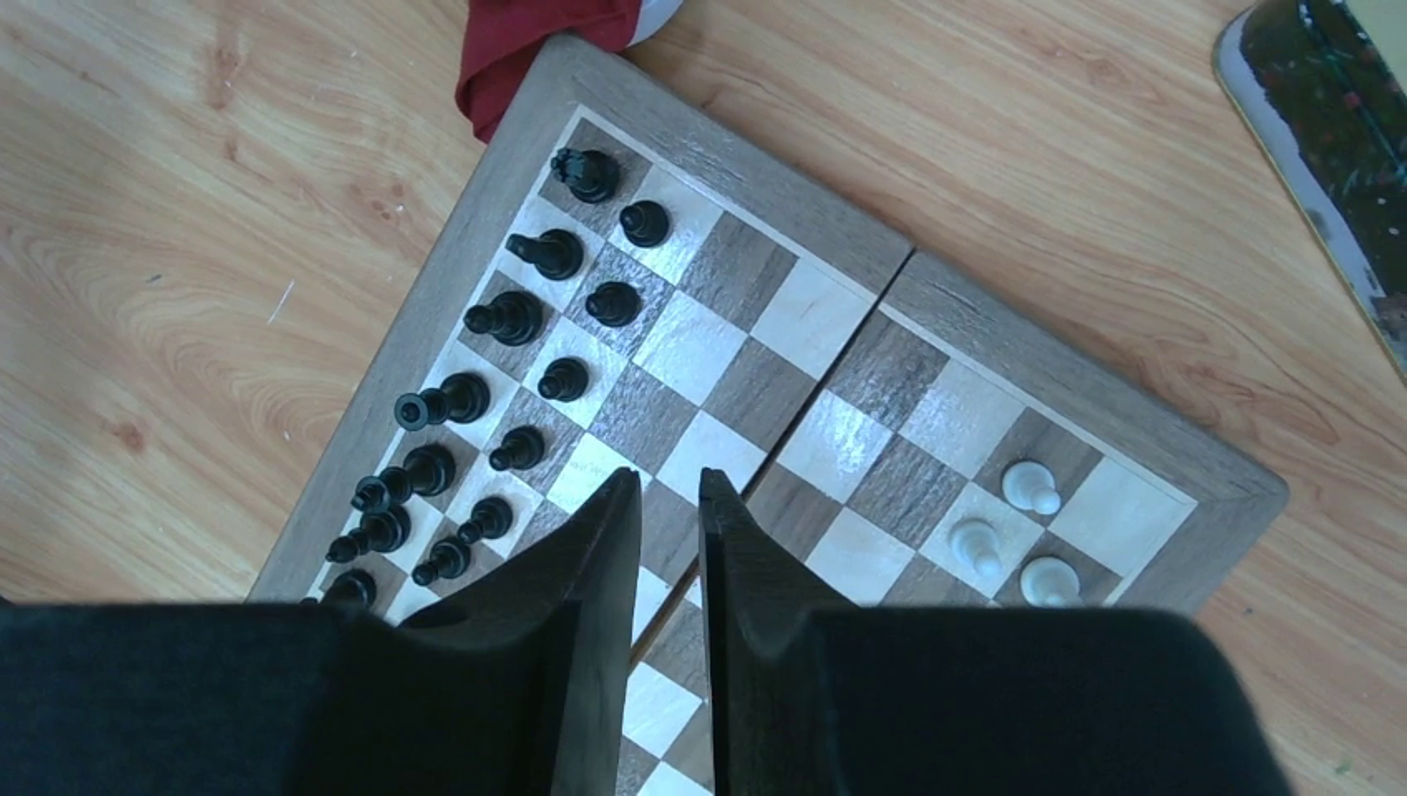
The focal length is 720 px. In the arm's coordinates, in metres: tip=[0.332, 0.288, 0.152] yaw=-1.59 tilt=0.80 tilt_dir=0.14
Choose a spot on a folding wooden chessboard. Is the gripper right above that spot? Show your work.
Folding wooden chessboard: at (818, 368)
Going straight down, the gripper lands at: (727, 427)
Error right in the image ≈ 0.032 m
Error up in the image ≈ 0.021 m
Image right, in the arm's axes = (cos(yaw), sin(yaw)) = (cos(-1.59), sin(-1.59)) = (-0.019, -1.000)
Image up, in the arm's axes = (-sin(yaw), cos(yaw)) = (1.000, -0.019)
Move = error right × image right + error up × image up = 0.032 × (-0.019, -1.000) + 0.021 × (1.000, -0.019) = (0.020, -0.032) m
Goal = tip + move = (0.332, 0.288) + (0.020, -0.032) = (0.352, 0.256) m
Distance to move = √(0.020² + (-0.032)²) = 0.038 m
Lined up (within 0.02 m)? 0.038 ≥ 0.02, so no
